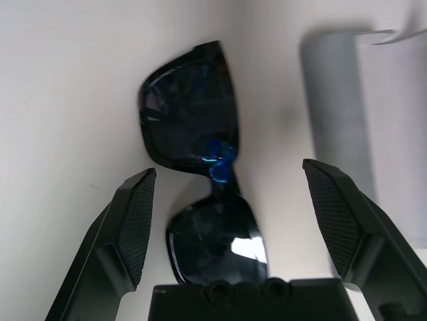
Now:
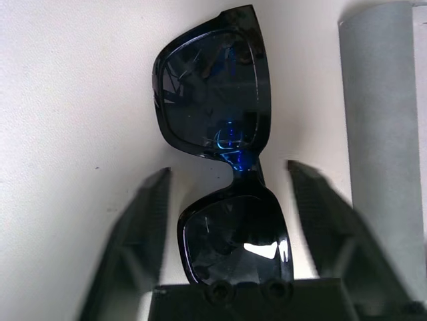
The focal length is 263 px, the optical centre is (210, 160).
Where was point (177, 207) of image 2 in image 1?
[164, 215]
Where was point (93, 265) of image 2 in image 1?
hidden
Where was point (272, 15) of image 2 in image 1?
[240, 46]
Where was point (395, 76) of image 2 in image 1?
[347, 94]
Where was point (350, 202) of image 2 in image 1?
hidden
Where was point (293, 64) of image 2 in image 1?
[260, 87]
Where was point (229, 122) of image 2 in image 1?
[206, 139]
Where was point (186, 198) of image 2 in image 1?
[172, 209]
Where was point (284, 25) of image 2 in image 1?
[251, 54]
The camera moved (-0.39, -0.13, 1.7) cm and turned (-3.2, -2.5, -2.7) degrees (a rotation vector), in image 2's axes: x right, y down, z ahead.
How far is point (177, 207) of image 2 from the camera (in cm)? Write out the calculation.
In image 1: (164, 215)
Lens distortion: small
With the camera's turn undone = (164, 215) rotated by (3.2, 2.5, 2.7) degrees = (174, 198)
Shift in y = 198 - 207 = -9 px, too small to triangulate
Depth ~ 12.7 cm
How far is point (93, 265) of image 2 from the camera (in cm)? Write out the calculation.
In image 1: hidden, so can't triangulate
Depth ~ 12.1 cm
